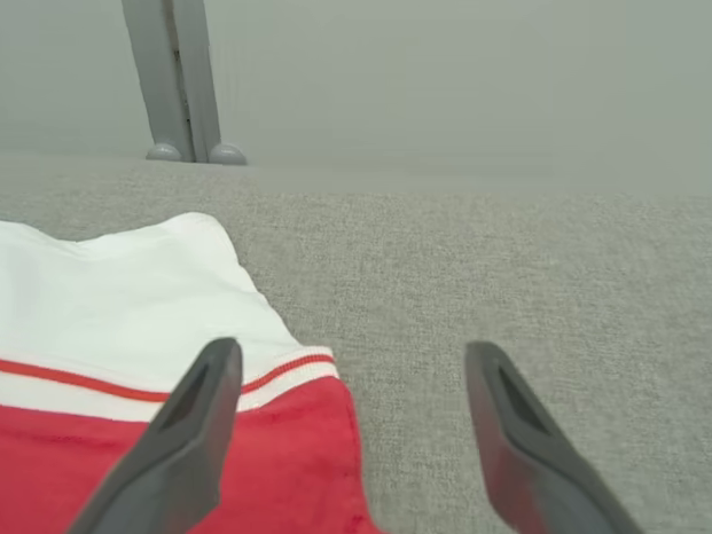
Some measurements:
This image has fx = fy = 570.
Estimate how far from the lens the white sleeve seen at (79, 290) is.

0.206 m

Camera distance of the spot at (517, 428)?

0.084 m

What's farther from the viewpoint: the spot at (616, 50) or the spot at (180, 347)?

the spot at (616, 50)

Using depth, how far is the white sleeve seen at (79, 290) from the spot at (616, 50)?

0.524 m

What depth does the camera see the spot at (611, 234) at?

0.281 m

